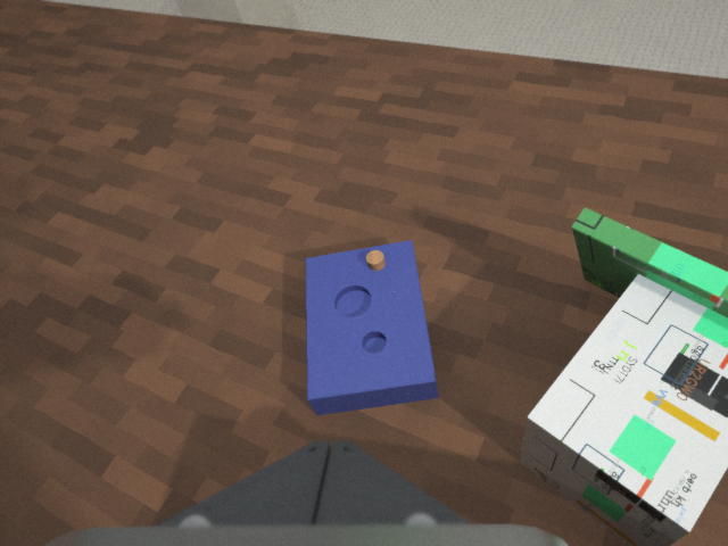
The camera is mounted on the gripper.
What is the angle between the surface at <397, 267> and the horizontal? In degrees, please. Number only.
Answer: 0
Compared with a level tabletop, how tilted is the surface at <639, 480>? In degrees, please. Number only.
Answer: 0
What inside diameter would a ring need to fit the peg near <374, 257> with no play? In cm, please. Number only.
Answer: 1
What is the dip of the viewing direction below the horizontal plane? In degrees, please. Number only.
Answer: 52
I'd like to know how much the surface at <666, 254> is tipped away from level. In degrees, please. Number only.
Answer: 22
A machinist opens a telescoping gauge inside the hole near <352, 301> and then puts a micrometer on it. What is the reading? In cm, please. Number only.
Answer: 2
